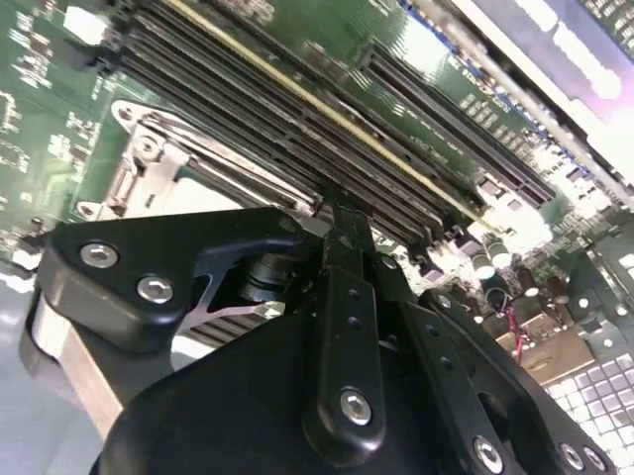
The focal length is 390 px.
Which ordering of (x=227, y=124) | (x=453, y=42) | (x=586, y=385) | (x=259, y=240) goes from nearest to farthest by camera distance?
(x=259, y=240)
(x=453, y=42)
(x=227, y=124)
(x=586, y=385)

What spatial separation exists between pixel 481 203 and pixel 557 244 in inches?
1.81

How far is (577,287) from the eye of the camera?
18.1cm

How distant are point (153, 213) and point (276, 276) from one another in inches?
3.31

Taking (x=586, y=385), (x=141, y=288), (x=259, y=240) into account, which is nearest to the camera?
(x=141, y=288)

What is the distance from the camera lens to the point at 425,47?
0.409 ft

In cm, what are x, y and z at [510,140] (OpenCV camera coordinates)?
(7.1, -3.5, 14.3)

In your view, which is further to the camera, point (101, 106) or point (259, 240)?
point (101, 106)

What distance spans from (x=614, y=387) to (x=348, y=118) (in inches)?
5.95

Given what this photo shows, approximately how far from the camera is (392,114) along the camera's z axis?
140 millimetres

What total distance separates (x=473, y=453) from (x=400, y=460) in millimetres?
11

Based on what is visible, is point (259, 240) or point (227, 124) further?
point (227, 124)

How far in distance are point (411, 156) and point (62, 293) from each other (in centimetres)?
12.1

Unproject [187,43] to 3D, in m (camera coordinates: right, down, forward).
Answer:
(-0.041, -0.062, 0.125)

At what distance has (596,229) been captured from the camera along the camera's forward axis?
0.545ft

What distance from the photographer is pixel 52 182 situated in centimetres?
16.7

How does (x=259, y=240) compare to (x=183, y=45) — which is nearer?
(x=259, y=240)

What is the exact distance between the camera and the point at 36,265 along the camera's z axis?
176 millimetres

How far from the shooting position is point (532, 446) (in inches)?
3.15

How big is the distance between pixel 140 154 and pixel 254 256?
79mm

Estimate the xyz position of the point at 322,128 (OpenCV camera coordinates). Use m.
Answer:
(0.003, -0.039, 0.142)

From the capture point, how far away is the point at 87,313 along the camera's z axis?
6.7cm

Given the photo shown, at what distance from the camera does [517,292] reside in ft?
0.613
